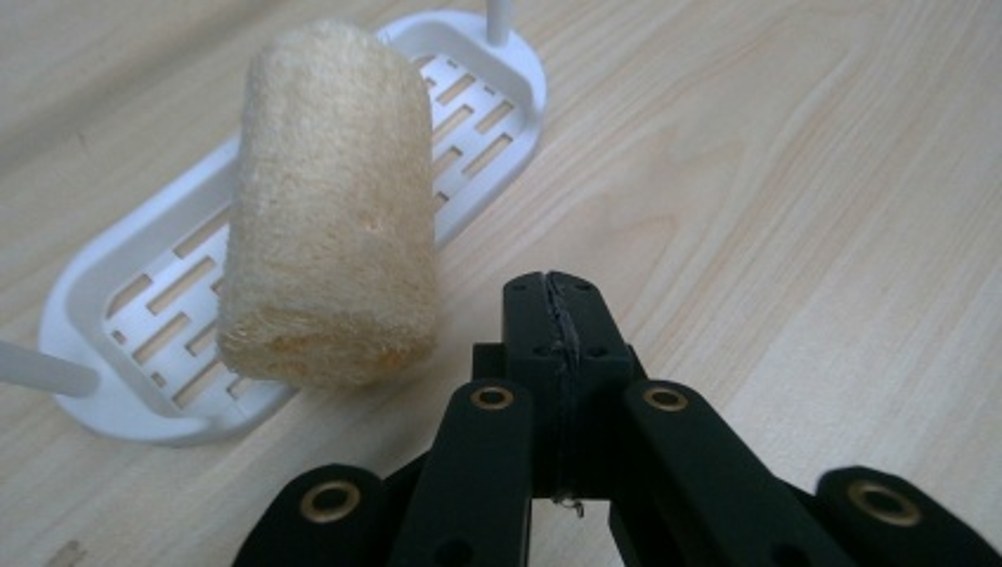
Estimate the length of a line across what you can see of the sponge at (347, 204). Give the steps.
True size ≈ 4.5 cm
Opposite edges: (235, 204), (433, 204)
Size in pixels = 433 - 235 = 198 px
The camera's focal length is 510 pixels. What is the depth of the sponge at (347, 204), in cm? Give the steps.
Depth = focal length × true size / size in pixels = 510 × 4.5 / 198 = 11.6 cm
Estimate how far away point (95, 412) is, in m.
0.123
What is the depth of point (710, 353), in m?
0.154
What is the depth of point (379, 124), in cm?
12.0
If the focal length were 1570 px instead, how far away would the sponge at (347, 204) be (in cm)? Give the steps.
Depth = focal length × true size / size in pixels = 1570 × 4.5 / 198 = 35.7 cm
